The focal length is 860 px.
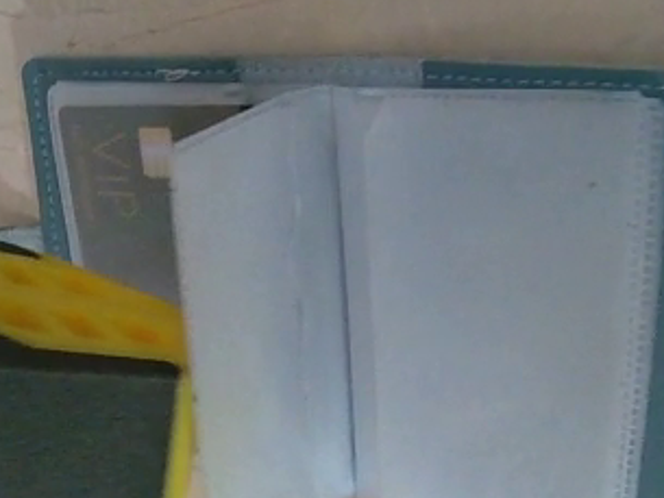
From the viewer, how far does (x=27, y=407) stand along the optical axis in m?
0.107

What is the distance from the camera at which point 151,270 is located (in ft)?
0.651

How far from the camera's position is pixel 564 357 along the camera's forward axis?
0.510ft

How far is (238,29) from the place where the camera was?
182 millimetres

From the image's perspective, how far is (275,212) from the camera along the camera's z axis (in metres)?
0.154

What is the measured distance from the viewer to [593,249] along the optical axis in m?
0.151

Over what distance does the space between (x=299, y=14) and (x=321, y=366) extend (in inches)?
2.82

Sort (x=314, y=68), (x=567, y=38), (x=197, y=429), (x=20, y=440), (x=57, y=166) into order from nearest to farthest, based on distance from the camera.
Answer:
(x=20, y=440)
(x=197, y=429)
(x=567, y=38)
(x=314, y=68)
(x=57, y=166)

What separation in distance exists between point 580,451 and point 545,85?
67 mm

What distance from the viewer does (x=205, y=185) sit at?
132 mm

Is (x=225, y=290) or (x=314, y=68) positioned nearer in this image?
(x=225, y=290)

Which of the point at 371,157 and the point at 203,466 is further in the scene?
the point at 371,157

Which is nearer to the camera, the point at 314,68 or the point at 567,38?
the point at 567,38

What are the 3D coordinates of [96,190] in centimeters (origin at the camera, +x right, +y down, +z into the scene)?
(-5.4, -1.3, 19.8)

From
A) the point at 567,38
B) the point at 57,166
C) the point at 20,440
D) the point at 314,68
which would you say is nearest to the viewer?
the point at 20,440

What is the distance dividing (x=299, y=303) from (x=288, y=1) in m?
0.061

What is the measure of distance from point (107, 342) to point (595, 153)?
8.7 centimetres

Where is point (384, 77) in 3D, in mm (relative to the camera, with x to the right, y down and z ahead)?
(10, -34, 170)

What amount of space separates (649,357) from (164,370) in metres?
0.087

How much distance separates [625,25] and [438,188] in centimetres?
4.3

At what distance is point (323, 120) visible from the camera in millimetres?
169

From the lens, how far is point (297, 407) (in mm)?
168

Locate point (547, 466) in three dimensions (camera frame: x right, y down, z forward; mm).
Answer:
(41, 41, 160)
